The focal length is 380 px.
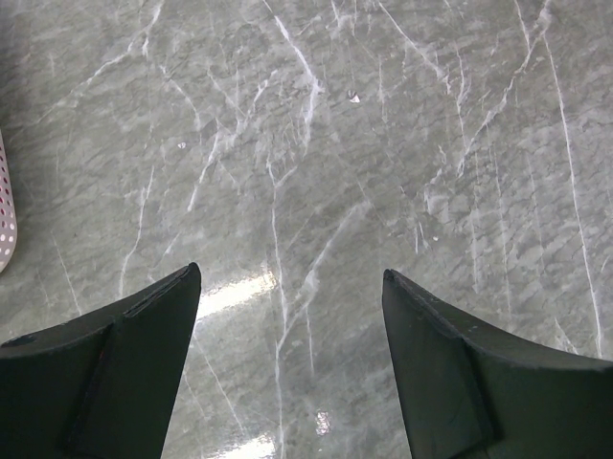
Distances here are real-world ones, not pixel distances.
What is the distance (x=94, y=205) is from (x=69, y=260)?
5.5cm

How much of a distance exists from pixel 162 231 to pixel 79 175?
0.330 feet

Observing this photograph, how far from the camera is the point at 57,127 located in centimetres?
36.5

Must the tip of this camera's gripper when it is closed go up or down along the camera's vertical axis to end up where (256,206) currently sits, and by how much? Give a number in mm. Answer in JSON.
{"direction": "up", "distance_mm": 42}

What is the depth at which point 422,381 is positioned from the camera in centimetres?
9.9

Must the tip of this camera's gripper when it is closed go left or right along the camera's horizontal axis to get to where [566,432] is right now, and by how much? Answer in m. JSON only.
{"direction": "right", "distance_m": 0.041}

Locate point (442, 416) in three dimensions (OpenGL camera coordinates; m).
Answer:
(0.031, -0.042, -0.084)

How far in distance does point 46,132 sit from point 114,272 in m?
0.160

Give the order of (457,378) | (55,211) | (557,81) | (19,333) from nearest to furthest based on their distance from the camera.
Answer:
(457,378), (19,333), (55,211), (557,81)

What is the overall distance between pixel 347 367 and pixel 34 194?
329 mm

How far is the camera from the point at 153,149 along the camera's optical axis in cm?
36.1

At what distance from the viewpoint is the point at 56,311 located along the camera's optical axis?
327 millimetres

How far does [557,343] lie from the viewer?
1.071 feet

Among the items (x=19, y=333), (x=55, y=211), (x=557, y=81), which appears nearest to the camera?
(x=19, y=333)

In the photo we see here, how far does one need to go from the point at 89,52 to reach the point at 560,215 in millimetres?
497

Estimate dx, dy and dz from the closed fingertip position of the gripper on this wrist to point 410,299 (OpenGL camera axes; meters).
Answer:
(0.037, -0.002, 0.038)

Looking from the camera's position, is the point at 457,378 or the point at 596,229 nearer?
the point at 457,378

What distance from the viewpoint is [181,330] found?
12.9 cm

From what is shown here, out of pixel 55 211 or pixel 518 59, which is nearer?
pixel 55 211

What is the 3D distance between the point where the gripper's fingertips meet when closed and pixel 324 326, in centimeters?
19.0

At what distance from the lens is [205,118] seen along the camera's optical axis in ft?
1.210

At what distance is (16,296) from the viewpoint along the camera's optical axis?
12.95 inches

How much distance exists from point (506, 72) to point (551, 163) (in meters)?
0.107

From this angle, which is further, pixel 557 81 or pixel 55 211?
pixel 557 81

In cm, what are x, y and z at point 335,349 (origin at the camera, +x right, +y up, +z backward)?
(2.6, -10.1, -32.3)

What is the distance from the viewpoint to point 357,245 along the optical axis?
0.343 metres

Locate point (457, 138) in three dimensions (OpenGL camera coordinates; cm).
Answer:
(15.0, 9.3, -36.8)
